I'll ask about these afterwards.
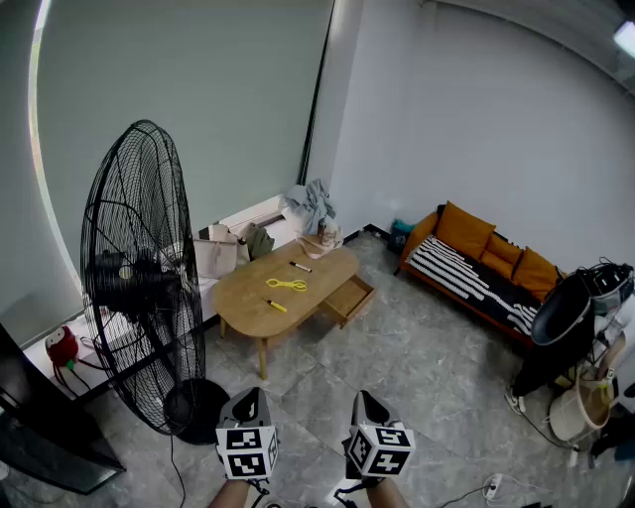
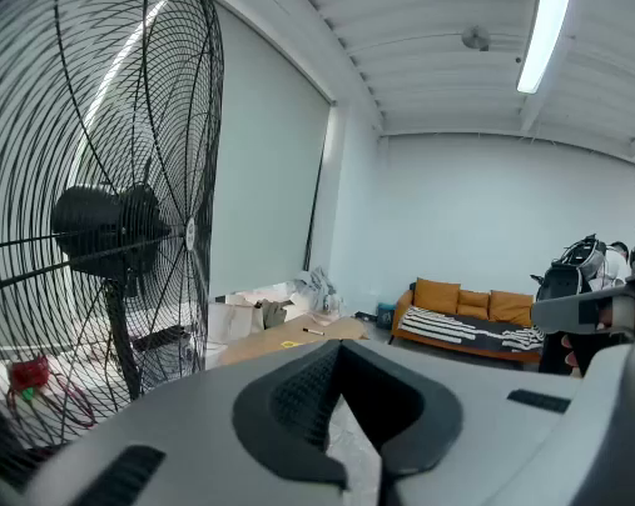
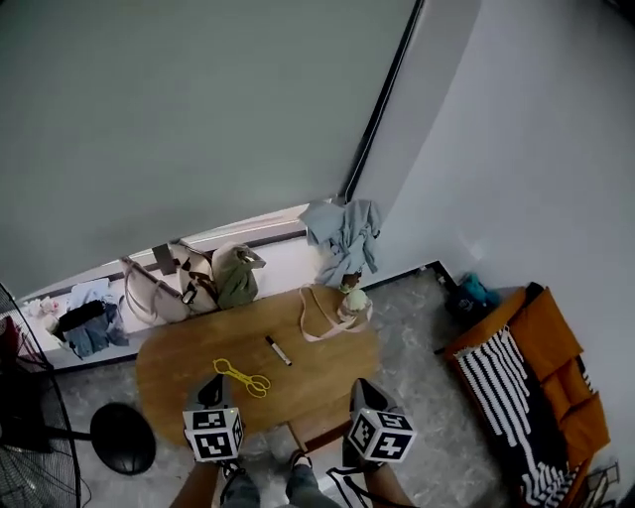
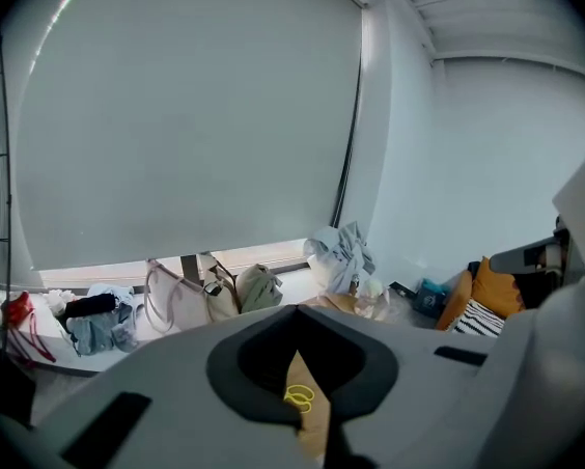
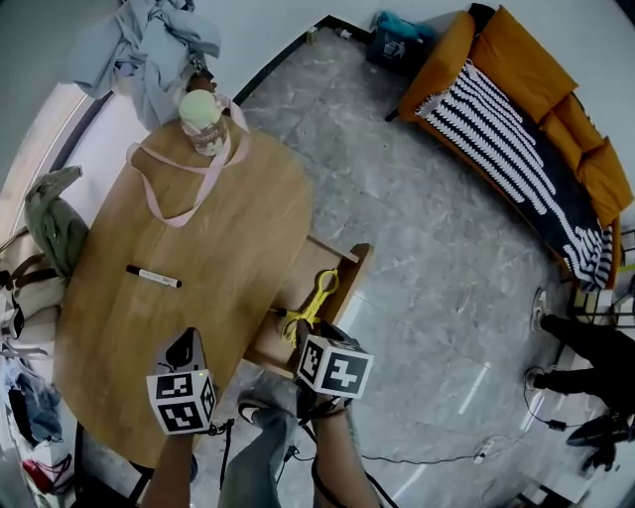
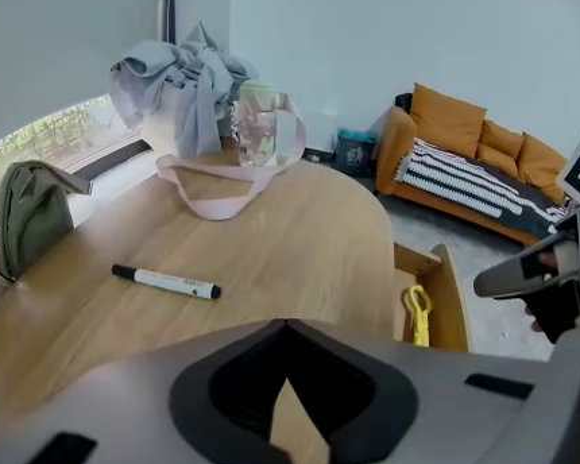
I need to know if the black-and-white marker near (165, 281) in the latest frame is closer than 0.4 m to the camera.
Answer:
Yes.
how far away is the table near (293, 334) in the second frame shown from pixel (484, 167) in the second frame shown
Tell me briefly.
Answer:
Straight line: 2.79 m.
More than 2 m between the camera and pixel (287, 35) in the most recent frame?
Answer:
No.
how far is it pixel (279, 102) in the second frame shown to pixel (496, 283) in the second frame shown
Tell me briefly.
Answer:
~2.91 m
